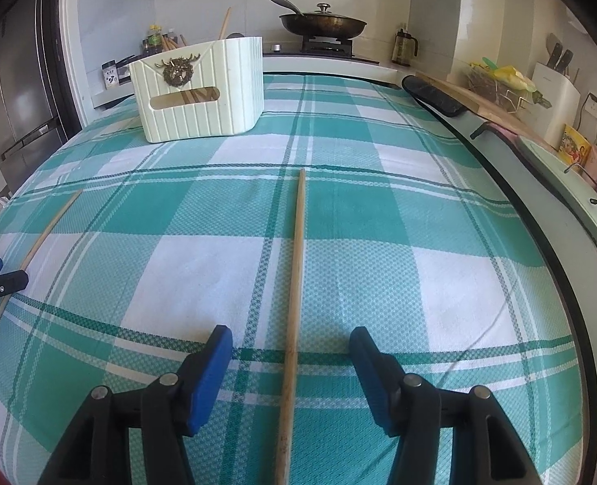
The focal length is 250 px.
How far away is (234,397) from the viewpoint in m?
0.096

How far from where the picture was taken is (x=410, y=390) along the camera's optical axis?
0.065 metres

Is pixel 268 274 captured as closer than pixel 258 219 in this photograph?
Yes

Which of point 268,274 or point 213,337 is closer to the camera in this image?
point 213,337

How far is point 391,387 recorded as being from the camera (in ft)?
0.221

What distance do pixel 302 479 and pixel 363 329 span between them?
0.076 metres

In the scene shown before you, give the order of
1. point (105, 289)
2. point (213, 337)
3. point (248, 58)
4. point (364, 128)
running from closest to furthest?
point (213, 337) → point (105, 289) → point (248, 58) → point (364, 128)

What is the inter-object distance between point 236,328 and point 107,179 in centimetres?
25.1

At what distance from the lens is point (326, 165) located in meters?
0.234

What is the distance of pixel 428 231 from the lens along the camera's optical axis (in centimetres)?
17.7

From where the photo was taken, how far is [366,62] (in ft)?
1.967

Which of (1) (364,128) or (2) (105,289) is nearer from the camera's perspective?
(2) (105,289)

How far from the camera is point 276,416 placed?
0.091 m

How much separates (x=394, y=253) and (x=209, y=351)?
0.127 meters

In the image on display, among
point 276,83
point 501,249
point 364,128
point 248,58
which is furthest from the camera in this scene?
point 276,83

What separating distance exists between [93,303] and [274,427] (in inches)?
5.44

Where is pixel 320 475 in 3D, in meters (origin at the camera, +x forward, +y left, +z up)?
(0.071, -0.011, -0.098)

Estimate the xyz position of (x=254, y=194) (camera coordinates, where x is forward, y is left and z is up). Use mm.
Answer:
(198, 36, 39)

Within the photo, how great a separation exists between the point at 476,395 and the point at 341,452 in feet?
0.206

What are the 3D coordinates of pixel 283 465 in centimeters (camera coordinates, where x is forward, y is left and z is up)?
(7.4, 0.5, -9.3)

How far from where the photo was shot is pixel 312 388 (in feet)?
0.332

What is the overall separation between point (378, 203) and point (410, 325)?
10.5cm

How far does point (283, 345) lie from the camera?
116 millimetres
